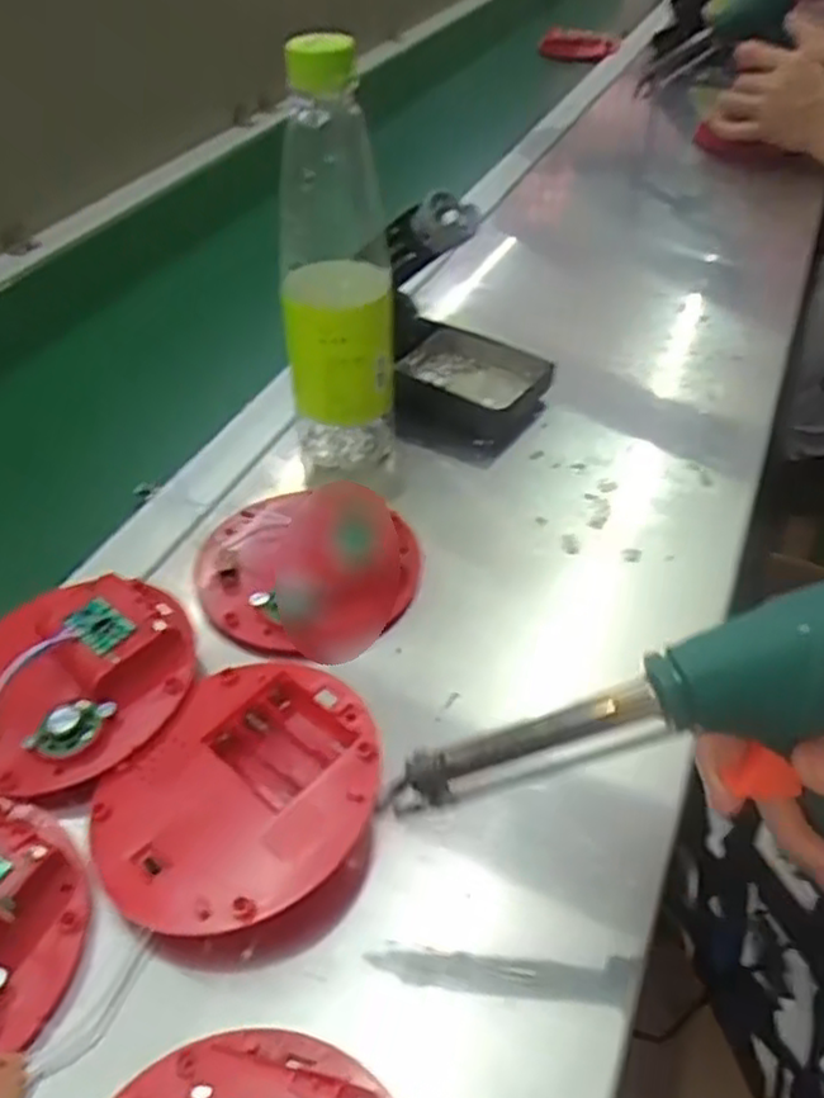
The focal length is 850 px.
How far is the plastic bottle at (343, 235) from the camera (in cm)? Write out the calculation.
Edges: (329, 32), (337, 477)
Actual span ≈ 25.1 cm
Span in the image = √((337 − 329)² + (477 − 32)²) = 445 px
Depth = focal length × actual span / span in the image = 850 × 25.1 / 445 = 47.9 cm
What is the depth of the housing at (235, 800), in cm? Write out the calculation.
Edges: (93, 800), (376, 800)
Actual span ≈ 11.8 cm
Span in the image = 376 − 93 = 283 px
Depth = focal length × actual span / span in the image = 850 × 11.8 / 283 = 35.4 cm
